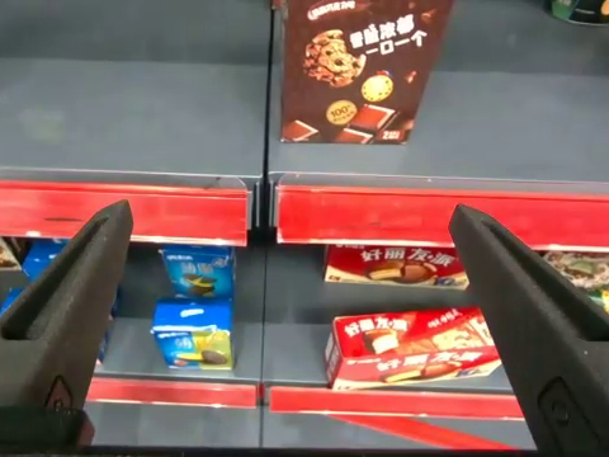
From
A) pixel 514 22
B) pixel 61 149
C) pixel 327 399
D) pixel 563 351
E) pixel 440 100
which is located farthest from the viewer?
pixel 327 399

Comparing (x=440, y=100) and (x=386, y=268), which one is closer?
(x=440, y=100)

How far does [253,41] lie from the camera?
397 mm

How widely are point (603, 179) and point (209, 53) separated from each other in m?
0.329

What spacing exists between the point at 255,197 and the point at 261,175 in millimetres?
15

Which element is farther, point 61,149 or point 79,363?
point 61,149

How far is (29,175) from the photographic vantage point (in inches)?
10.51

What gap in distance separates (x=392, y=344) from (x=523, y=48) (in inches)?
14.08

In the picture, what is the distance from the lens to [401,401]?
610 mm

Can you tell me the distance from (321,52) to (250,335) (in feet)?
1.545

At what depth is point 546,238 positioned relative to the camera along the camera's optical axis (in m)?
0.320

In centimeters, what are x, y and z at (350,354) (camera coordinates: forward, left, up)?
(52.8, -5.7, -15.8)

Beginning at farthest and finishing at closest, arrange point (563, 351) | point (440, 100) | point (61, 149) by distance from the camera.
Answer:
1. point (440, 100)
2. point (61, 149)
3. point (563, 351)

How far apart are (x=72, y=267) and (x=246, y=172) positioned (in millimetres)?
202

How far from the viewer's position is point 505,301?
10.2 cm

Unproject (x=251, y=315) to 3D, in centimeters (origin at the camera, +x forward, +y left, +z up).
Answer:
(65.1, 8.3, -13.6)

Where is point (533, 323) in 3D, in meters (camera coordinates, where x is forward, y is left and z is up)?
(0.091, -0.047, -0.020)

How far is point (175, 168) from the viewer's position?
28.1 cm

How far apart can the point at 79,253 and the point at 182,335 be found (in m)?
0.445

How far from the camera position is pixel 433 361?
559 mm

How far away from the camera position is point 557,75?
395mm

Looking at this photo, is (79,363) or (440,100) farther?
(440,100)

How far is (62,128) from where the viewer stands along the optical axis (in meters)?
0.295
